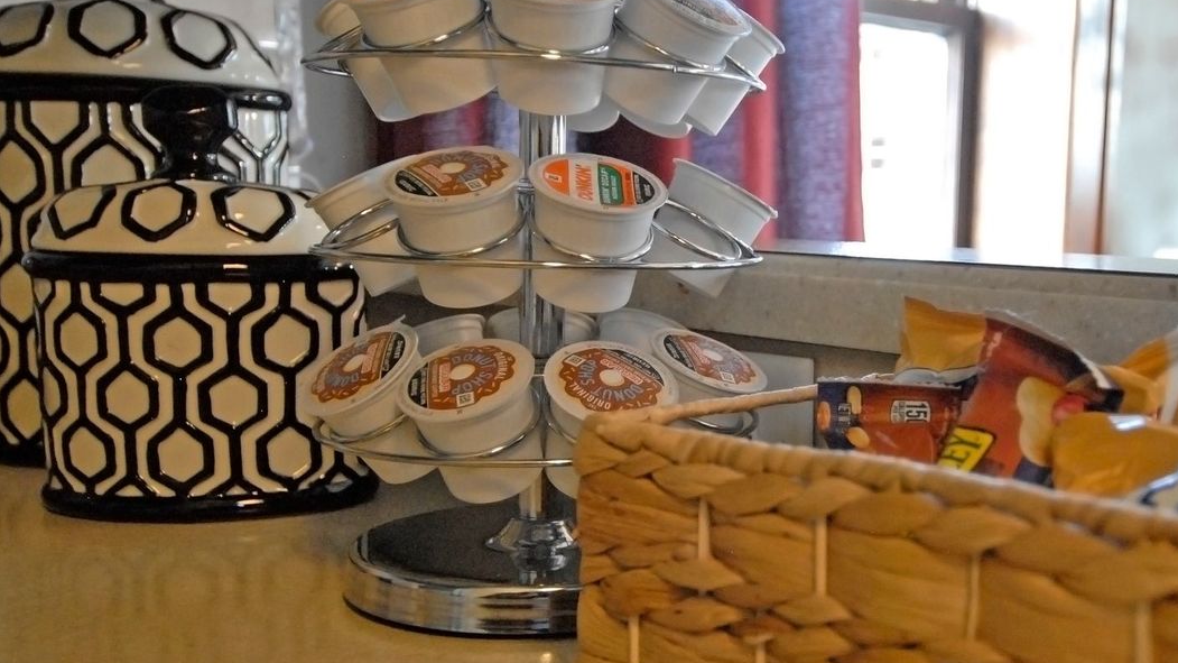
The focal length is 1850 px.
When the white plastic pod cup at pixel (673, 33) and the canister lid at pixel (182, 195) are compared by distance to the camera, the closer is the white plastic pod cup.
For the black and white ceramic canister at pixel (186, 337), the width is 13 cm.
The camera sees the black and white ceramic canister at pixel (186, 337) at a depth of 74 cm.
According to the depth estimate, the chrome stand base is 66 cm from the camera.
